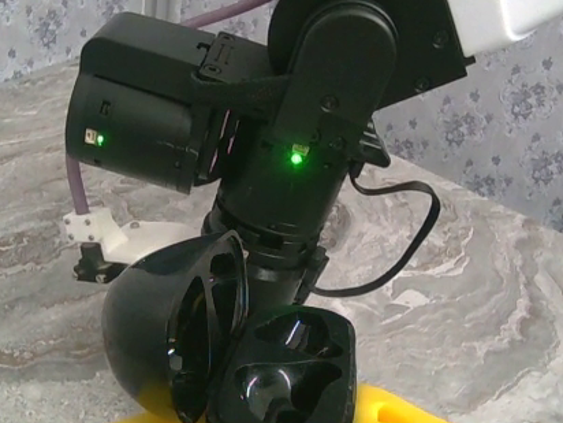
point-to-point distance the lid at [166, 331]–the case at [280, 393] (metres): 0.023
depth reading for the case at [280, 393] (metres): 0.080
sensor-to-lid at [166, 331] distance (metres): 0.066
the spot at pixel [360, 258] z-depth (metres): 0.500
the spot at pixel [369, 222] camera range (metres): 0.549
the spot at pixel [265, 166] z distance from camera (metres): 0.236
